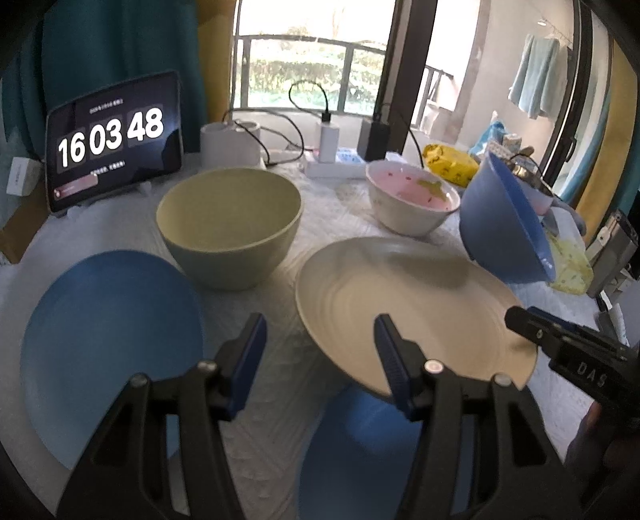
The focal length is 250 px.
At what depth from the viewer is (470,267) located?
21.6cm

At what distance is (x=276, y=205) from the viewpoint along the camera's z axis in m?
0.221

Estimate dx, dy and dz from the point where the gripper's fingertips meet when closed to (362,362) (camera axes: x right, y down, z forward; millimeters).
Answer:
(30, 35, 21)

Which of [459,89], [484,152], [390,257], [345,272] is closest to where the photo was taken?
[345,272]

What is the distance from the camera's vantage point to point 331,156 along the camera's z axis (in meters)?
0.342

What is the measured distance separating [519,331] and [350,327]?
0.433 ft

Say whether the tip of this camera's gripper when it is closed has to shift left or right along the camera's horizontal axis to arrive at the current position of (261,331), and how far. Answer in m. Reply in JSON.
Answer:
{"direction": "left", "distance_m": 0.025}

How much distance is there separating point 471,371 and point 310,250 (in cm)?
18.2

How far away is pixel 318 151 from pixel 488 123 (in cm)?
245.6

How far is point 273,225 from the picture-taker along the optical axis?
229 mm

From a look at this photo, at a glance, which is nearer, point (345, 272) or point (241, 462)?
point (241, 462)

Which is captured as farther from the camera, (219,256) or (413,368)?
(219,256)

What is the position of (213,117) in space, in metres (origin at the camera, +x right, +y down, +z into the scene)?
(-0.170, -0.230, 0.327)

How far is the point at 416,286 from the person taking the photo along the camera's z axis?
8.75 inches

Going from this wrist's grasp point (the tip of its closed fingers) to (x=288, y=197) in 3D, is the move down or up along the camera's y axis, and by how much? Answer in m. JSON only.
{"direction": "up", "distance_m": 0.088}

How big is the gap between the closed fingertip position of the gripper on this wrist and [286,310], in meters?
0.066

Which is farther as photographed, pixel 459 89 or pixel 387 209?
pixel 459 89

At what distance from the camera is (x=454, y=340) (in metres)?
0.173

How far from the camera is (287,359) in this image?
6.39 inches

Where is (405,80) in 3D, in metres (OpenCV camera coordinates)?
(0.185, -0.378, 0.397)

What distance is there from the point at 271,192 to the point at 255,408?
0.181m

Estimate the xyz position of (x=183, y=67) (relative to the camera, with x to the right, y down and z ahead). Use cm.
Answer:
(-20.1, -28.4, 24.0)

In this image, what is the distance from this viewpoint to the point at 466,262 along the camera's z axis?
0.220 metres

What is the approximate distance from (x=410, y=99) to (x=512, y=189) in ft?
1.056

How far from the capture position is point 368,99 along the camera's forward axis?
1684 mm

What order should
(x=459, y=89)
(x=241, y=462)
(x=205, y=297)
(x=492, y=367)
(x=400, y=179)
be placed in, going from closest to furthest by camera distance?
(x=241, y=462)
(x=492, y=367)
(x=205, y=297)
(x=400, y=179)
(x=459, y=89)

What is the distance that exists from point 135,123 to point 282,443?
0.415 meters
